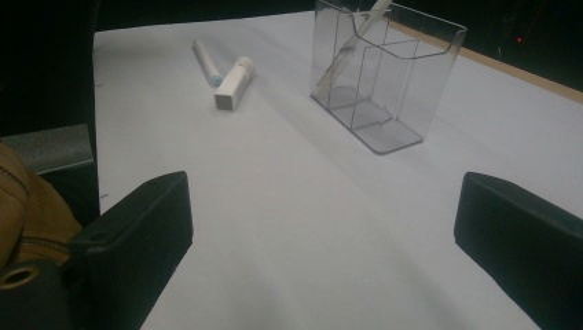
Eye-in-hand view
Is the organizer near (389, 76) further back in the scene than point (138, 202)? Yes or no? Yes.
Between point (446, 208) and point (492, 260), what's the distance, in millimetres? About 158 mm apart.
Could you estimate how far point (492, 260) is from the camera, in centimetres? 7.5 cm, roughly.
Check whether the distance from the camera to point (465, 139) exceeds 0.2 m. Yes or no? Yes.
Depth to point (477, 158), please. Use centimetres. Maybe 26.7 cm.
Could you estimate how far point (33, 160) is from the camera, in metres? The camera is 1.265 m from point (33, 160).
